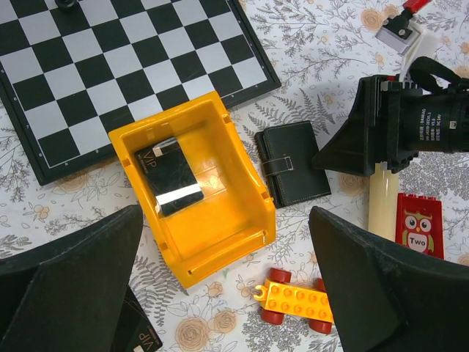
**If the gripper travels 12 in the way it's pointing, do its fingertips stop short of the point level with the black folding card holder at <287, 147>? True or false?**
false

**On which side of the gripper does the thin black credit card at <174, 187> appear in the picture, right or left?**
left

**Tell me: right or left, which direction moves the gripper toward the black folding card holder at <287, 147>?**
right

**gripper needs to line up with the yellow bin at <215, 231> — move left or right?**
left

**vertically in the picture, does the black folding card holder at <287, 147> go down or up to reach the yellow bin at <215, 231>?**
down

